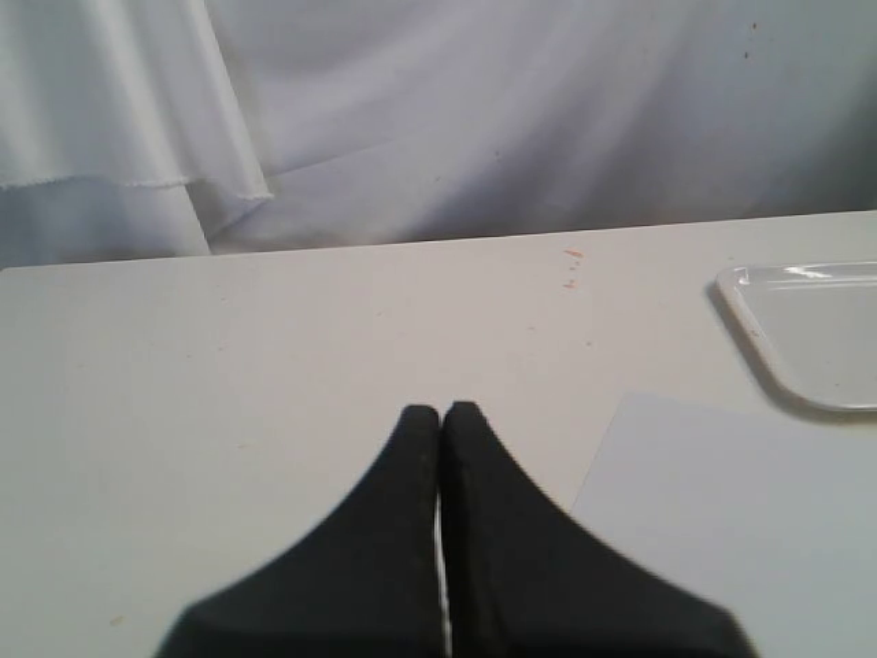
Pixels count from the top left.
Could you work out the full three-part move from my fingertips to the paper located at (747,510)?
Seen from the gripper's frame, the fingertips reach the paper located at (747,510) by moving 161 millimetres to the right, 157 millimetres down and 194 millimetres forward.
